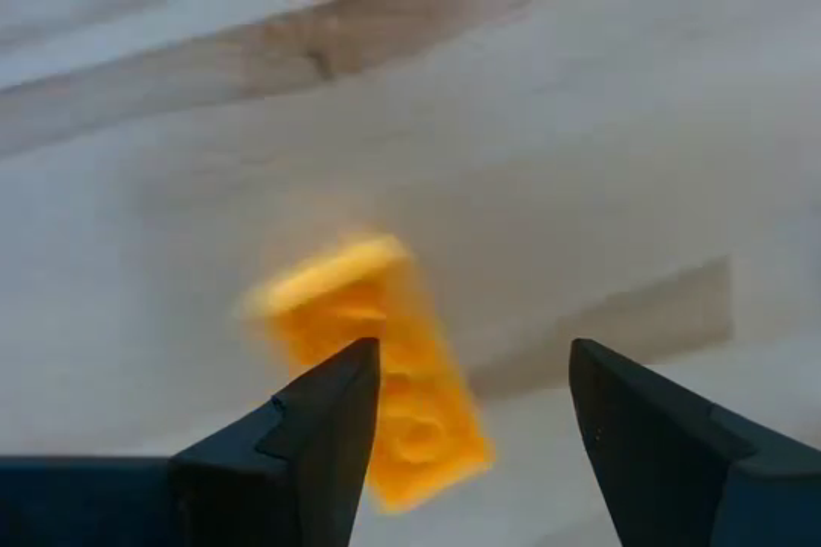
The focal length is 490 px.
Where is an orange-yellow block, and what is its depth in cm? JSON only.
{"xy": [348, 298], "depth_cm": 11.2}
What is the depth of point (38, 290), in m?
0.110
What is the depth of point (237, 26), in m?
0.102
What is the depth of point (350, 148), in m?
0.115
